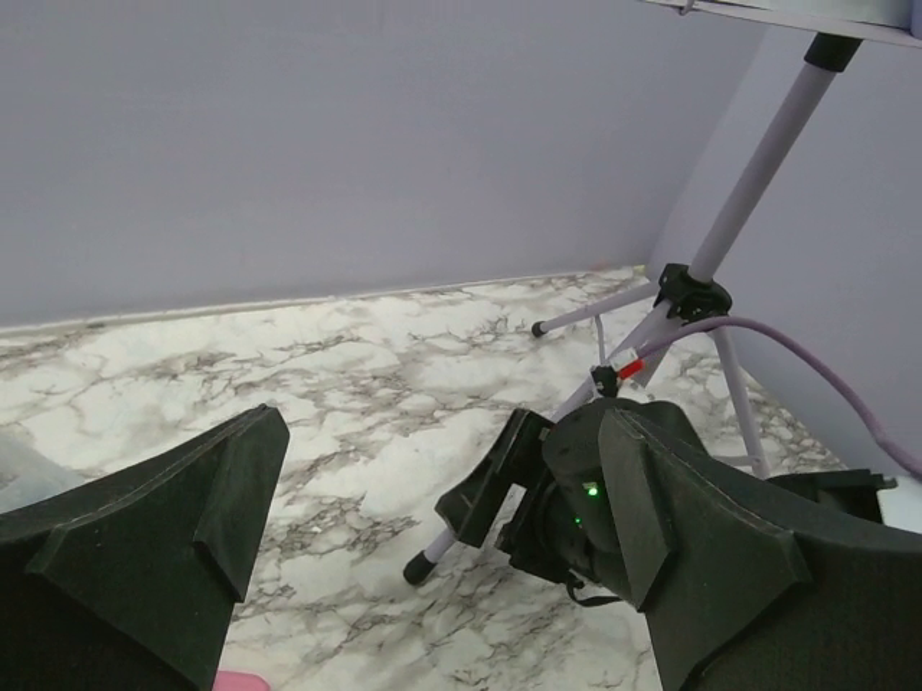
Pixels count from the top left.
> Does the left side of the frame lie nearer to the tripod leg at pixel x=735, y=375 than the right side does?
No.
> With the camera turning leftward, would whatever is at the centre of the current view leave the shot earlier or later than the stand at pixel x=689, y=295?
Later.
